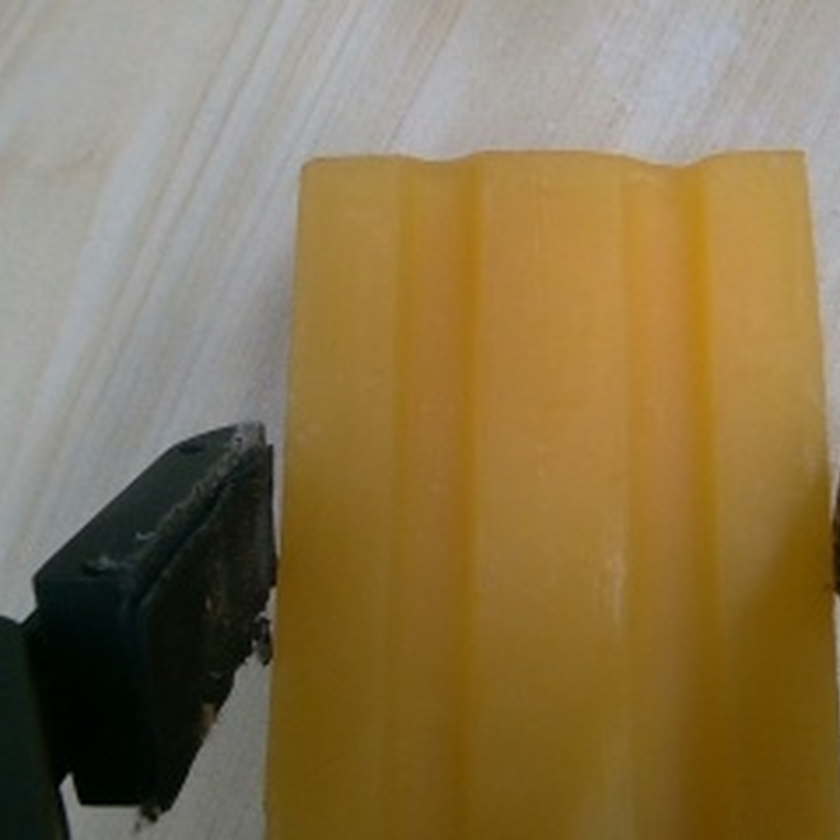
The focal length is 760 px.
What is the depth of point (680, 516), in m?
0.096
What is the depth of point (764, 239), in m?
0.102
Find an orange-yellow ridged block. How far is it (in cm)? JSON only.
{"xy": [554, 652], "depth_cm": 9.5}
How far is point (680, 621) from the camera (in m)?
0.095
